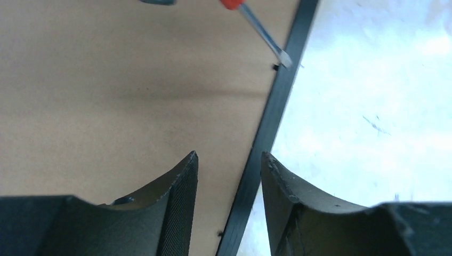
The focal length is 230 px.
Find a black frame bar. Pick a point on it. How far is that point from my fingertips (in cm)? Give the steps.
Where the fingertips would meet: pixel (229, 158), depth ~ 14.9 cm
Black frame bar: pixel (298, 34), depth ~ 19.6 cm
Ahead = object depth - fingertip depth = 19.6 - 14.9 = 4.7 cm
Right of the fingertips ~ 5.9 cm
Down from the fingertips ~ -9.9 cm
Total distance = sqrt(ahead**2 + right**2 + down**2) = sqrt(4.7**2 + 5.9**2 + (-9.9)**2) = 12.4 cm
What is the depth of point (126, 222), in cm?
4.7
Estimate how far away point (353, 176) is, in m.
0.201
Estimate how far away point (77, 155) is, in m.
0.202
